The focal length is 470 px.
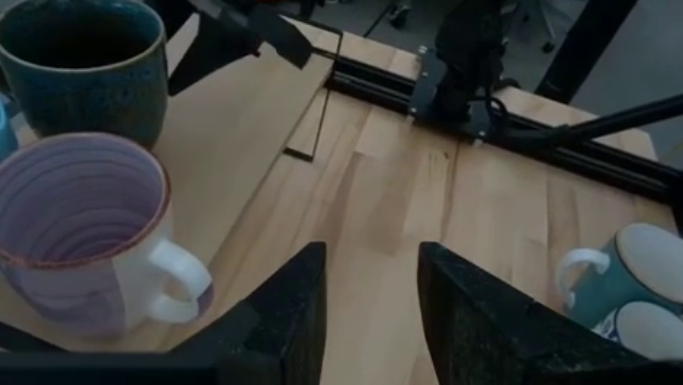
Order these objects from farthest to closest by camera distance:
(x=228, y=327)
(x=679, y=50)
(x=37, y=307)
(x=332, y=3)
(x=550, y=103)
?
(x=679, y=50) > (x=332, y=3) > (x=550, y=103) > (x=37, y=307) > (x=228, y=327)

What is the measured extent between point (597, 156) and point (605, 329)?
399 millimetres

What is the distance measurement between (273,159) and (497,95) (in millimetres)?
533

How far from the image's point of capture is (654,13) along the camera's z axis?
3.54m

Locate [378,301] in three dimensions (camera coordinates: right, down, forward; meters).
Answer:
(0.039, 0.115, 0.501)

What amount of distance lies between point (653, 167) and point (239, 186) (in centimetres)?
66.8

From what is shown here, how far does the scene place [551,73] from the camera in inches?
73.82

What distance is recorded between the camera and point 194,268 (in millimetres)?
230

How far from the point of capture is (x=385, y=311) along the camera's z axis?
0.49 metres

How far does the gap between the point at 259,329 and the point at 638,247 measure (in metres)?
0.50

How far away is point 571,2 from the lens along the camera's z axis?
2865mm

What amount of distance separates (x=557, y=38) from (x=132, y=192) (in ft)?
10.34

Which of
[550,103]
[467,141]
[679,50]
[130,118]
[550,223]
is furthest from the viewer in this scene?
[679,50]

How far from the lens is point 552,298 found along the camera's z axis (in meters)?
0.55

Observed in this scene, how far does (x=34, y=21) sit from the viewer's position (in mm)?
308

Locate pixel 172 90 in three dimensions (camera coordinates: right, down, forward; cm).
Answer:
(-13.3, -8.0, 36.6)

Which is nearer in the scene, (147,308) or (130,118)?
(147,308)

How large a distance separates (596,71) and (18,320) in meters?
3.08

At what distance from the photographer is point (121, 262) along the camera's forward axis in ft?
0.69

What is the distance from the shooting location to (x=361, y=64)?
77.0cm

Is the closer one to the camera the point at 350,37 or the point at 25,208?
the point at 25,208

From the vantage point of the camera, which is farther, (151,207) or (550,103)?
(550,103)

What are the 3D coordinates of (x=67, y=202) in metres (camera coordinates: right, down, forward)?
(-0.153, 0.006, 0.259)
